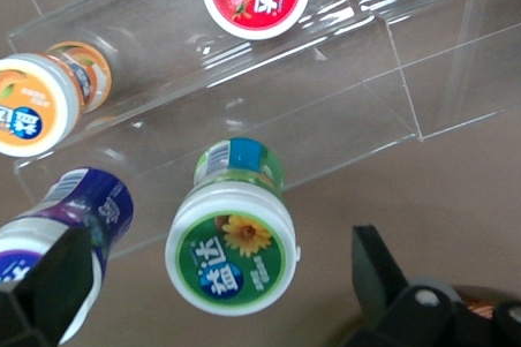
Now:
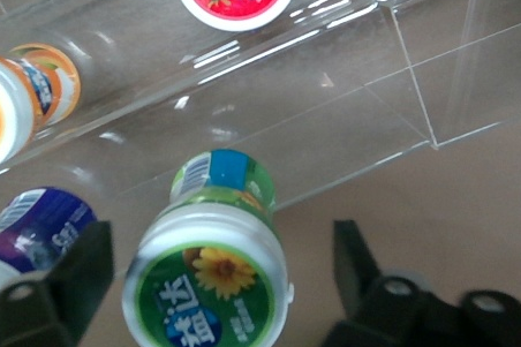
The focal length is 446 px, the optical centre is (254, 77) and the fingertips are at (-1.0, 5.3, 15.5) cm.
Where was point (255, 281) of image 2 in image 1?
[271, 243]
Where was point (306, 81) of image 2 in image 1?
[311, 80]
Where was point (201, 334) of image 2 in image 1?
[227, 284]
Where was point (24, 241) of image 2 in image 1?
[77, 210]
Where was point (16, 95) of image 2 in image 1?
[66, 89]
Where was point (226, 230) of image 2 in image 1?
[247, 202]
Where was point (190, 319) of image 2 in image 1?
[219, 272]
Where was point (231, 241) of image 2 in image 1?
[251, 211]
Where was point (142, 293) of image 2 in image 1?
[181, 250]
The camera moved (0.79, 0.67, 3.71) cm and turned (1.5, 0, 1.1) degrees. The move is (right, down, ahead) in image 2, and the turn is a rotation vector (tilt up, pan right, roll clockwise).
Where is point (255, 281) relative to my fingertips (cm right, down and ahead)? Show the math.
Same point in image 1: (271, 243)
Lens distortion: small
Without the rotation = (271, 243) rotated by (-1.5, 0, -1.1) degrees = (275, 256)
Disparity in y = 256 - 281 = -25 px
Pixels from centre = 256 - 77 = 179 px
Depth = (focal length · move down - pixels from centre · move ahead) / disparity = (446 · 0.67 - 179 · 3.71) / (-25) = (298.82 - 664.09) / (-25) = -365.27 / (-25) = 14.6 cm
Right of the camera = (x - centre x) · depth / focal length = (255 - 254) · 14.6 / 446 = 0.0 cm
Down from the camera = (y - centre y) · depth / focal length = (281 - 77) · 14.6 / 446 = 6.7 cm
From the fingertips = (right, down, depth) - fingertips = (0.0, 6.7, 14.6) - (-1.0, 5.3, 15.5) = (1.0, 1.4, -0.9) cm
Would closing now pinch that exact spot? maybe
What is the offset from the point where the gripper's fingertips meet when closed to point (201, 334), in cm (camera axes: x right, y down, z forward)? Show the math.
Same point in image 1: (227, 284)
Lens distortion: small
Without the rotation = (227, 284) rotated by (-1.5, 0, -1.1) degrees = (231, 299)
Disparity in y = 299 - 334 = -35 px
Pixels from centre = 299 - 77 = 222 px
Depth = (focal length · move down - pixels from centre · move ahead) / disparity = (446 · 0.67 - 222 · 3.71) / (-35) = (298.82 - 823.62) / (-35) = -524.8 / (-35) = 15.0 cm
Right of the camera = (x - centre x) · depth / focal length = (201 - 254) · 15.0 / 446 = -1.8 cm
Down from the camera = (y - centre y) · depth / focal length = (334 - 77) · 15.0 / 446 = 8.6 cm
From the fingertips = (right, down, depth) - fingertips = (-1.8, 8.6, 15.0) - (-1.0, 5.3, 15.5) = (-0.8, 3.3, -0.5) cm
Would closing now pinch that exact spot? no
